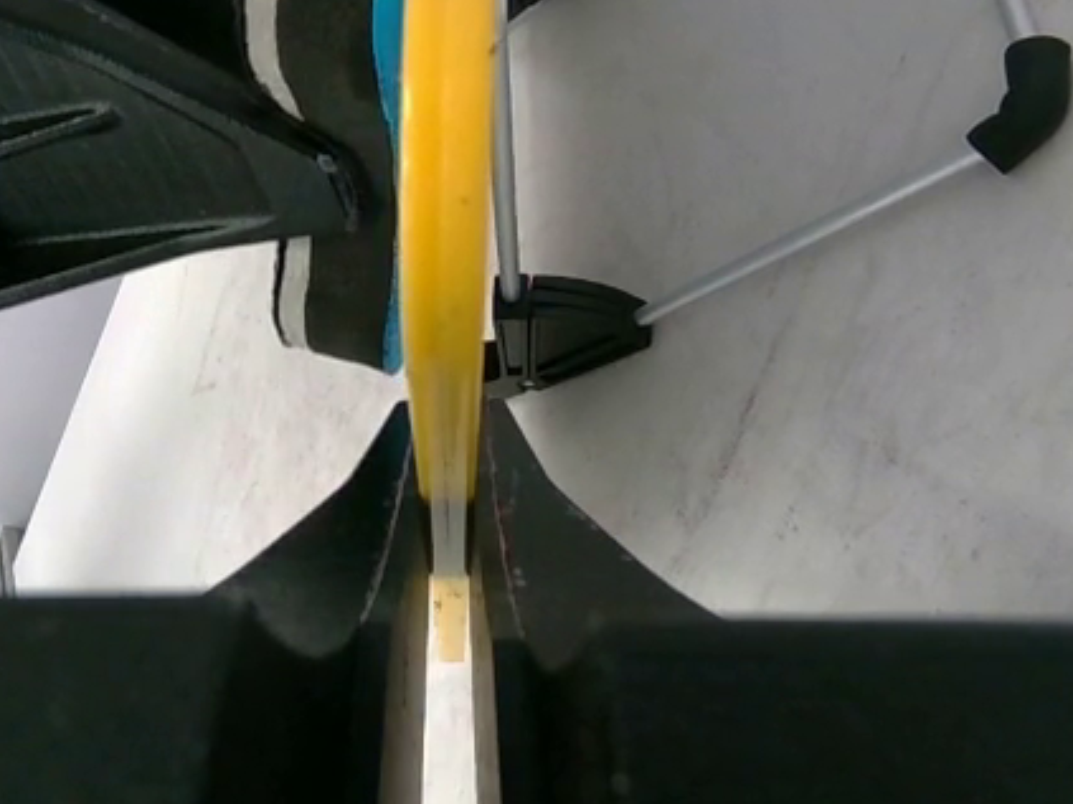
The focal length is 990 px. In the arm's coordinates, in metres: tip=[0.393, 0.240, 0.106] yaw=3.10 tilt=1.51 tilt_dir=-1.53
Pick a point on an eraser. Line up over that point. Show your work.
Eraser: pixel (328, 19)
Going straight down, the gripper lands at: (834, 552)
Offset right in the image ≈ 0.030 m, after correcting for the viewing angle (in raw pixels, the point is left of the landing spot)
Offset up in the image ≈ 0.034 m
Image right, in the arm's axes = (cos(yaw), sin(yaw)) = (cos(3.10), sin(3.10)) = (-0.999, 0.042)
Image up, in the arm's axes = (-sin(yaw), cos(yaw)) = (-0.042, -0.999)
Move = offset right * image right + offset up * image up = 0.030 * (-0.999, 0.042) + 0.034 * (-0.042, -0.999) = (-0.031, -0.033) m
Target = tip + move = (0.393, 0.240) + (-0.031, -0.033) = (0.362, 0.207) m
Distance to move = sqrt((-0.031)^2 + (-0.033)^2) = 0.045 m
Already lined up (within 0.02 m)? 0.045 >= 0.02, so no
